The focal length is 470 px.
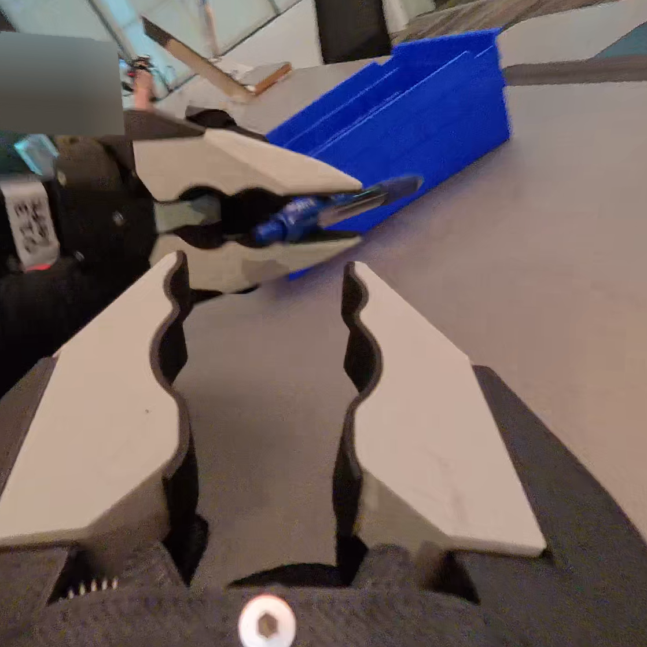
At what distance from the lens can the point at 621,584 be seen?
2.52 inches

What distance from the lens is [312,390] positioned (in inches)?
13.75

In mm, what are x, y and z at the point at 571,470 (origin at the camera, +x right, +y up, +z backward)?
(37, -22, -78)

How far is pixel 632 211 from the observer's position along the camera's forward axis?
335 millimetres

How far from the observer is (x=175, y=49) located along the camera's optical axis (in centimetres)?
107.9

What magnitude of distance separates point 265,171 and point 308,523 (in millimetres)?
196

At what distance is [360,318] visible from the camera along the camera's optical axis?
108mm

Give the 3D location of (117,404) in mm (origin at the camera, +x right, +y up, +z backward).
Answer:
(-37, -14, -78)

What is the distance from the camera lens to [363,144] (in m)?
0.433

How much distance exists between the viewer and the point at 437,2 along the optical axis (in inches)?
193.35

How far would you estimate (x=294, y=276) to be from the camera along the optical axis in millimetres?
489

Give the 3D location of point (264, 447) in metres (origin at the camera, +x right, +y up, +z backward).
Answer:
(-0.045, -0.086, -0.329)

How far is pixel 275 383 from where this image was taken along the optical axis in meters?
0.375
